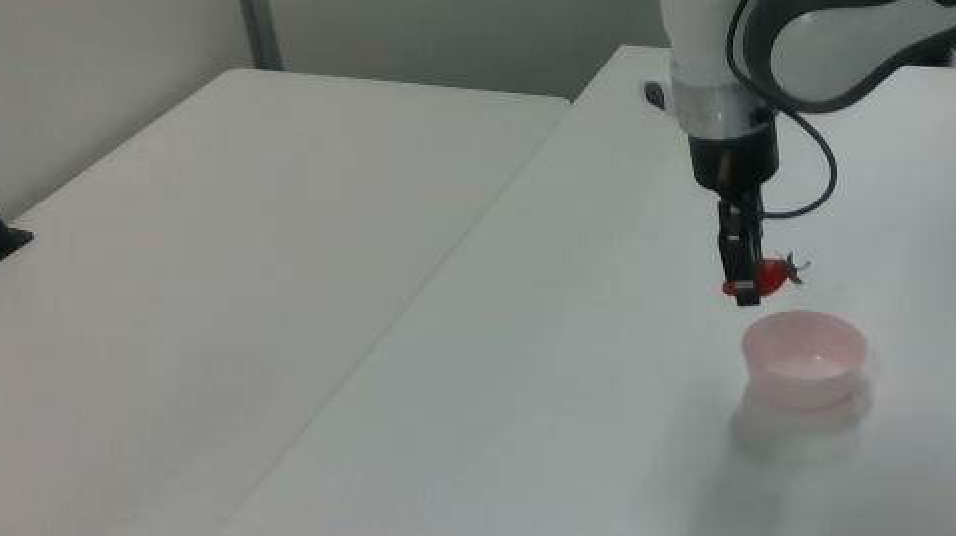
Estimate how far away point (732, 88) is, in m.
0.953
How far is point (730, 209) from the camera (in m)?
1.033
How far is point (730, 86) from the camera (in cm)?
95.2
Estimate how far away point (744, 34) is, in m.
0.931
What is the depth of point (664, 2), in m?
0.936
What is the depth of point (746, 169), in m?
1.006
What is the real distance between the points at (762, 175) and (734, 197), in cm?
2.9
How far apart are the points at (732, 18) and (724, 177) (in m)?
0.142
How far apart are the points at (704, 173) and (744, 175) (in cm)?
3.4
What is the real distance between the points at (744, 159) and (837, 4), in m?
0.201
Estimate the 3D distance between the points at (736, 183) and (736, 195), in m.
0.011
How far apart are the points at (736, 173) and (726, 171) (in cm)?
0.8
